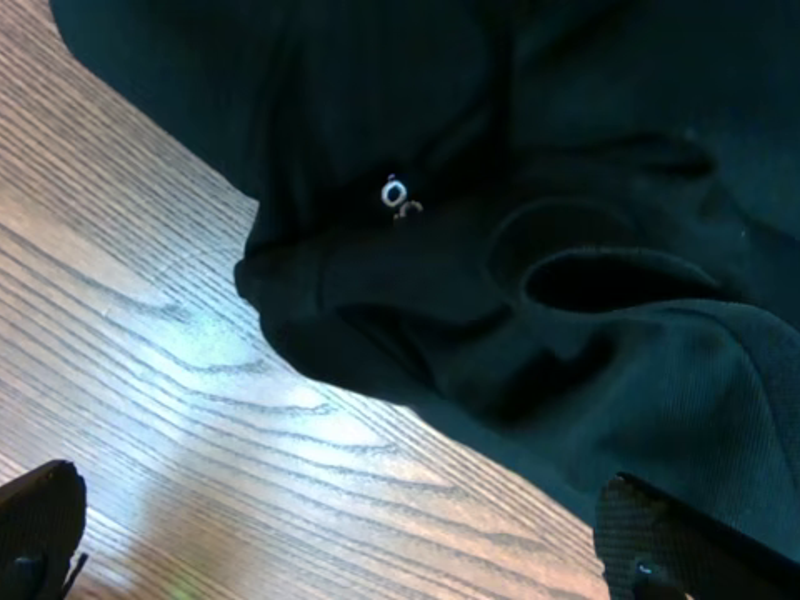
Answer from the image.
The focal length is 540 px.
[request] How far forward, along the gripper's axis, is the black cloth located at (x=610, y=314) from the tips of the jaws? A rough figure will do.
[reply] 7 cm.
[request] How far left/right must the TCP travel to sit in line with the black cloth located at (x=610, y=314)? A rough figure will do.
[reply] Right: 8 cm.
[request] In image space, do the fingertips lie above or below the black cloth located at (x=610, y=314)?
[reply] Below.
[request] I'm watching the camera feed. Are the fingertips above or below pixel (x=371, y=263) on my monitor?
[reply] Below.
